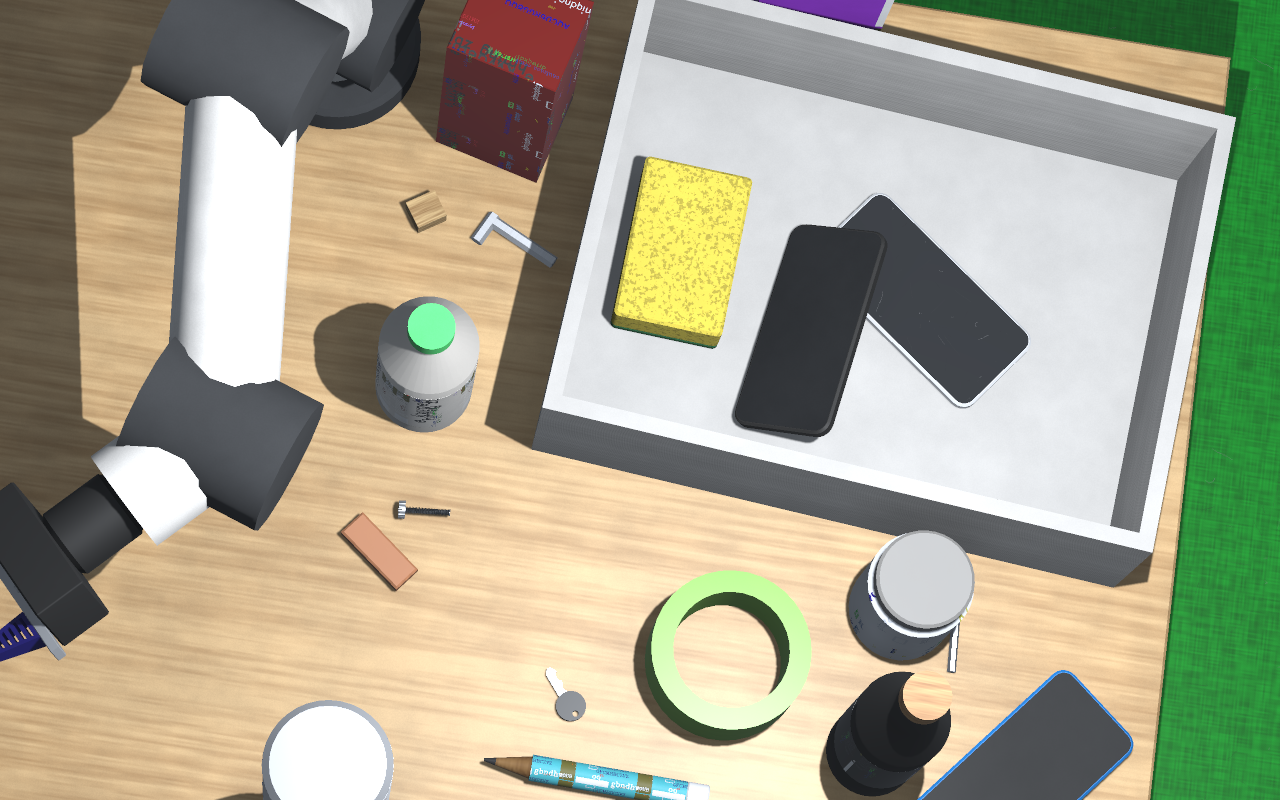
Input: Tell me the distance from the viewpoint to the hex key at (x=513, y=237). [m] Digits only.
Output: 2.54
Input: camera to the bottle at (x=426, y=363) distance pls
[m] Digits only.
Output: 2.38
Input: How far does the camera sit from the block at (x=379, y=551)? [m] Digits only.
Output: 2.48
